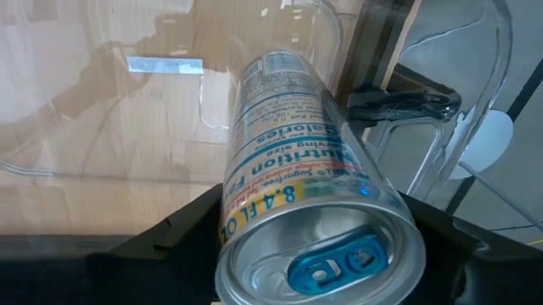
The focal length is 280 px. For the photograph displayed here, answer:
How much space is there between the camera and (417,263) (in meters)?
0.08

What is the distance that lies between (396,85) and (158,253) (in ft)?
0.62

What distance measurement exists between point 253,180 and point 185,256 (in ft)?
0.09

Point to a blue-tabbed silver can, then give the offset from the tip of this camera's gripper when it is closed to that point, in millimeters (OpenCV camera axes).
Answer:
(297, 195), offset (-4, -8, -41)

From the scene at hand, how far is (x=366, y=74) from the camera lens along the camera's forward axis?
0.19m

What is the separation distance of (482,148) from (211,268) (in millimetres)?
1673

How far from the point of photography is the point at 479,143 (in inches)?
53.05

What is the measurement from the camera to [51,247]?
236 millimetres

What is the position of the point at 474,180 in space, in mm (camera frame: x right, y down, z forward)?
(1096, 144, 1464)

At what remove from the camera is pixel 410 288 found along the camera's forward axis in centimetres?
8.0

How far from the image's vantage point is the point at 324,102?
0.12 metres

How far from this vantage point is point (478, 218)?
63.67 inches

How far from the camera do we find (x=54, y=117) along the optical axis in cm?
18.5

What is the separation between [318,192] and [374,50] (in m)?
0.15

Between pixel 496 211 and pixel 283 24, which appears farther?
pixel 496 211

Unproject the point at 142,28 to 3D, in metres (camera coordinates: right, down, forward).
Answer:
(-0.077, -0.075, 0.163)

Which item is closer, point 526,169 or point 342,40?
point 342,40

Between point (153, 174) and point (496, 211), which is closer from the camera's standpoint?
point (153, 174)
